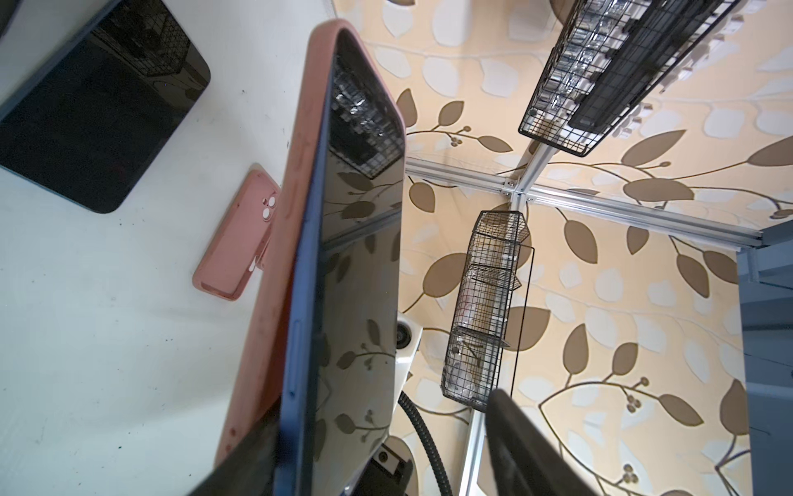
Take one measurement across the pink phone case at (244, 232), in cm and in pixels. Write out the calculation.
True size: about 15.5 cm
Opposite edges: (213, 294), (272, 180)
Size in the image = sqrt((272 - 213)^2 + (294 - 180)^2) = 128 px
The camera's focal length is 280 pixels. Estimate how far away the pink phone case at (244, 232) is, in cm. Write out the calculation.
Distance from the camera = focal length * true size / size in the image = 280 * 15.5 / 128 = 33.9 cm
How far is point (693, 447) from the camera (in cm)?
56.4
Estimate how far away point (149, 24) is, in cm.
20.1
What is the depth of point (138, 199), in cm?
22.9
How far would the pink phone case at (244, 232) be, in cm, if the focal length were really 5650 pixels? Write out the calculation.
Distance from the camera = focal length * true size / size in the image = 5650 * 15.5 / 128 = 684.2 cm
